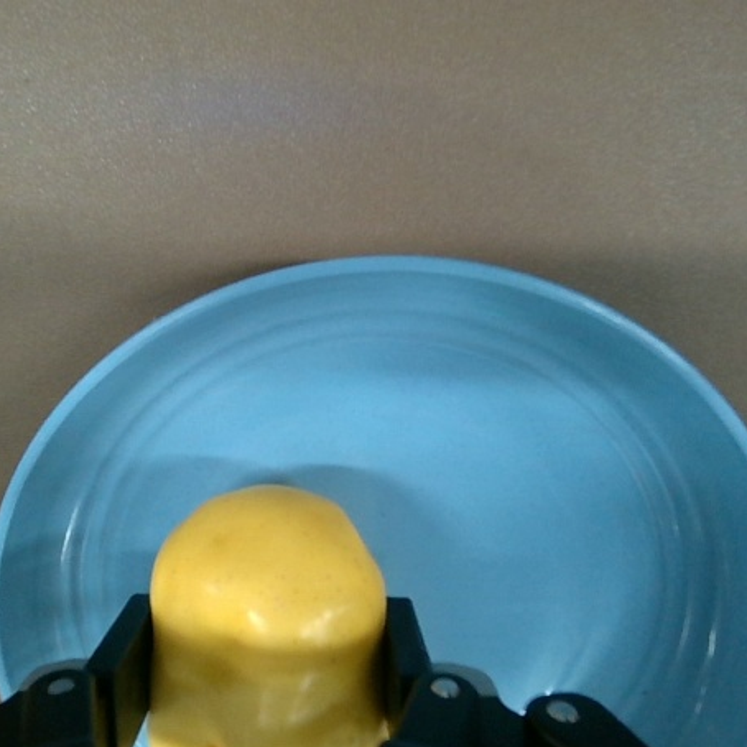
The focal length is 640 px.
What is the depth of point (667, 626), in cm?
16.9
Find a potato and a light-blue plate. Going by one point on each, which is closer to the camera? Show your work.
Potato: pixel (265, 626), depth ≈ 12.6 cm
Light-blue plate: pixel (576, 463), depth ≈ 16.0 cm
Depths: 12.6 < 16.0
Closer to the camera: potato
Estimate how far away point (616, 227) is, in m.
0.151
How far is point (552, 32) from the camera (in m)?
0.140
